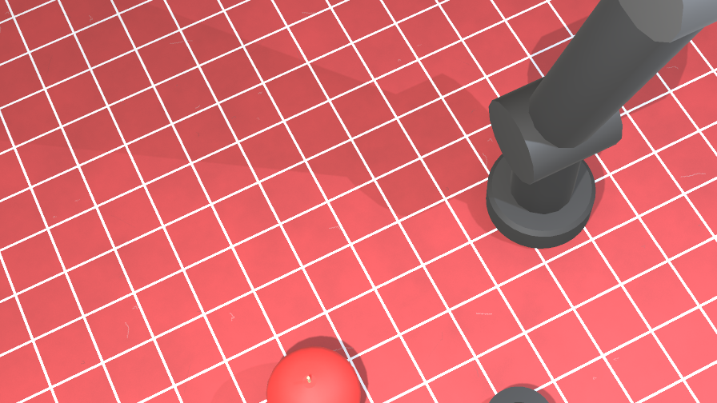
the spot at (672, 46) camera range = 656 millimeters.
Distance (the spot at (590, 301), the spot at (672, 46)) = 401 millimeters.
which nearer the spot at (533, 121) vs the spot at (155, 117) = The spot at (533, 121).
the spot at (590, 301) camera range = 1014 millimeters.
